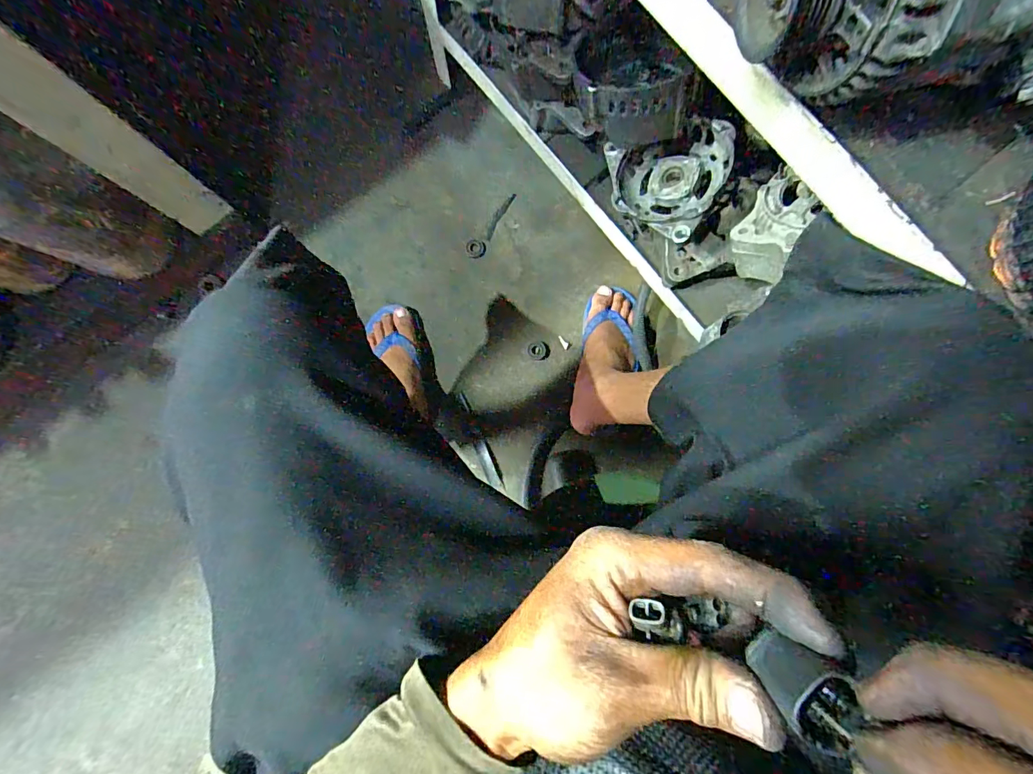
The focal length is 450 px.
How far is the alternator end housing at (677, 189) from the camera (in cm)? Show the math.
Edges: (604, 156), (734, 156)
True span ≈ 15.9 cm
Span in the image = 734 − 604 = 130 px
Distance = focal length × true span ÷ span in the image = 450 × 15.9 ÷ 130 = 55.0 cm
